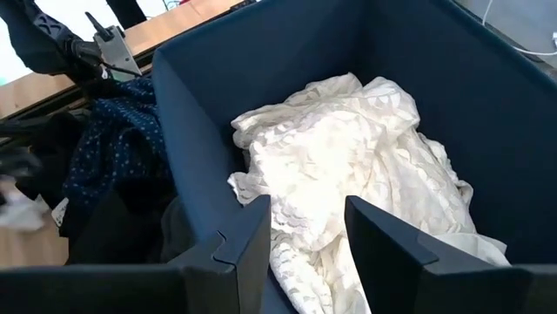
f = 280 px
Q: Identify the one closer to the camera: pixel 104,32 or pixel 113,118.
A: pixel 113,118
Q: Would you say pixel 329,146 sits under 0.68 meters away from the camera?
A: Yes.
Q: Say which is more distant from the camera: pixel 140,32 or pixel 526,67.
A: pixel 140,32
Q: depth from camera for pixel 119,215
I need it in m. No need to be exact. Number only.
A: 0.31
